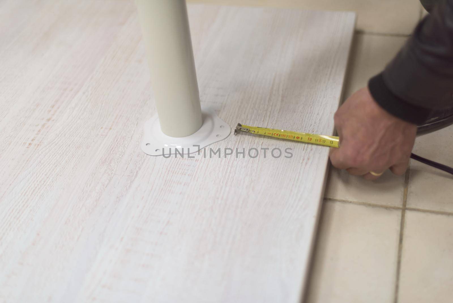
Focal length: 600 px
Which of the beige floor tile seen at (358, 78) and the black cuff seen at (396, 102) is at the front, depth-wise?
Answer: black cuff
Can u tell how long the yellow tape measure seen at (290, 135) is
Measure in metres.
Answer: 0.147
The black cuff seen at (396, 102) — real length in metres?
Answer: 0.081
